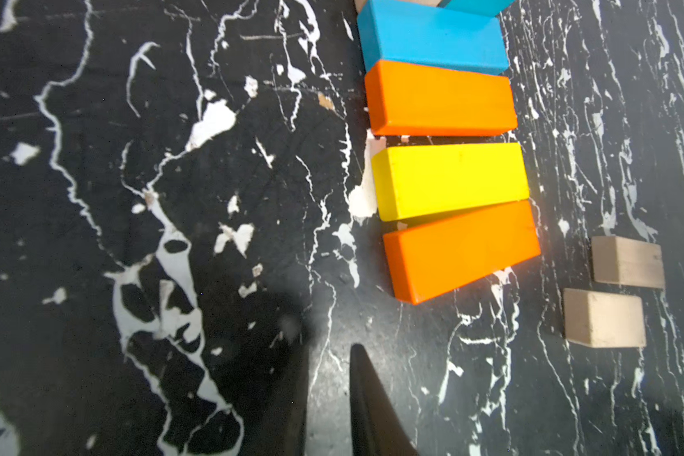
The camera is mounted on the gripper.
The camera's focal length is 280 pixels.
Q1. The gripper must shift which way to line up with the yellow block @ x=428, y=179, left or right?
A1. right

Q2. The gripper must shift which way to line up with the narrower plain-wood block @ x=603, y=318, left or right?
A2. right

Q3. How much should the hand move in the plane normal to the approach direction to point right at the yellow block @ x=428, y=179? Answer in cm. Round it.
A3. right 4, up 4

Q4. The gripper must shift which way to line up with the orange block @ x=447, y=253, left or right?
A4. right

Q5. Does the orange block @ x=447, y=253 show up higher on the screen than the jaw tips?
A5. Yes

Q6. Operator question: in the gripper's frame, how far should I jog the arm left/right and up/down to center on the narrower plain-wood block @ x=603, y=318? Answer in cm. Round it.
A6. right 16, down 4

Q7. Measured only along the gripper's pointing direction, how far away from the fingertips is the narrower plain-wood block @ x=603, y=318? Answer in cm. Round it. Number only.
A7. 5

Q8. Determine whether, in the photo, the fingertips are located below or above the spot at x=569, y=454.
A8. Above

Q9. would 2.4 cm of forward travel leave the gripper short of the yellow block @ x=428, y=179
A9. Yes

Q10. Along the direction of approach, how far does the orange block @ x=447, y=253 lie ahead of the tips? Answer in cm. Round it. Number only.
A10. 4

